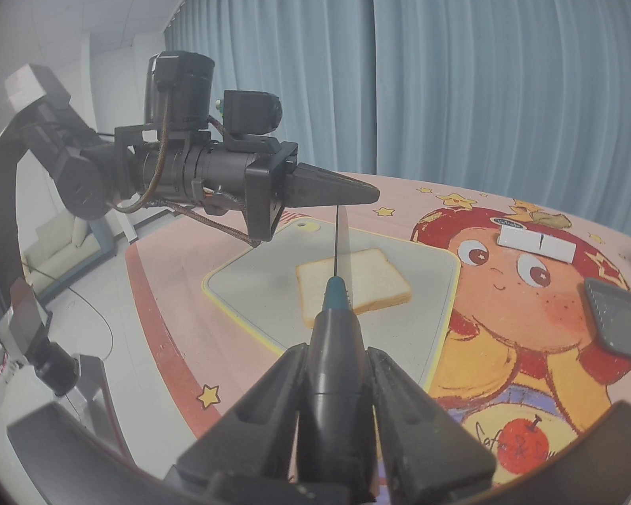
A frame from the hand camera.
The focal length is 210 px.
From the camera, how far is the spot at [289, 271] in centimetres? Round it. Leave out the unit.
24
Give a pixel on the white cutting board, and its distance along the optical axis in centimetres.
[263, 288], 22 cm
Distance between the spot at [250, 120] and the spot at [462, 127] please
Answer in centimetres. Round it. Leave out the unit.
97
